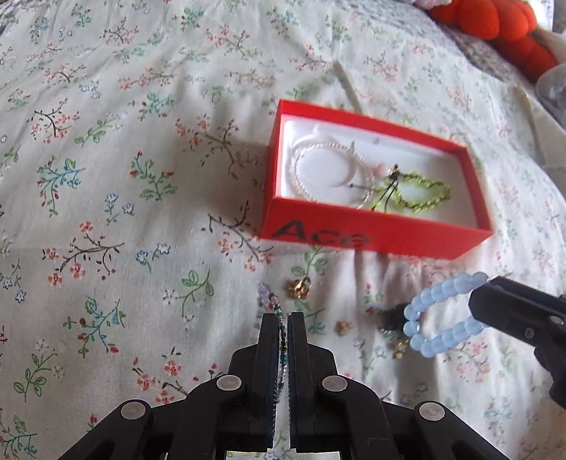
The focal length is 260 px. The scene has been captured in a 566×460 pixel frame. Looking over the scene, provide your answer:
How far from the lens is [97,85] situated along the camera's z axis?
25.3 cm

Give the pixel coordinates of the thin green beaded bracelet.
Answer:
[275, 311]

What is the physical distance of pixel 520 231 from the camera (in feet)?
1.002

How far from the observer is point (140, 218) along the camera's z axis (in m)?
0.204

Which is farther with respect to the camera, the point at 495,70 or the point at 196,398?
the point at 495,70

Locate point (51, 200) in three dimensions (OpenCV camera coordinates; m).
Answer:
(-0.181, -0.025, 0.190)

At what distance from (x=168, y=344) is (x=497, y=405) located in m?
0.275

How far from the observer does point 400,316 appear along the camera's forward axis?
0.727 ft

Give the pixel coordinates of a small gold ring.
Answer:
(299, 288)

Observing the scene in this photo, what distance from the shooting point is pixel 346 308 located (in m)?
0.218

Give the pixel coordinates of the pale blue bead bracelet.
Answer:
(438, 316)

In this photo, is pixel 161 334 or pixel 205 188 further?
pixel 205 188

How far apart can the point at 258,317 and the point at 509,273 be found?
10.76 inches

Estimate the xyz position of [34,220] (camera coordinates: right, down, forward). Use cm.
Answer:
(-19.0, -0.9, 17.9)

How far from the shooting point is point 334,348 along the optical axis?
0.201m

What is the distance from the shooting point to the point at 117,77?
26.7 centimetres

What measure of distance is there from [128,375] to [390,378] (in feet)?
0.591

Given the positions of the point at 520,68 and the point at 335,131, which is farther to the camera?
the point at 520,68

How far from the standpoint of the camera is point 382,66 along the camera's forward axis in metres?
0.402

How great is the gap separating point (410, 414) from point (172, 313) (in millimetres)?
157
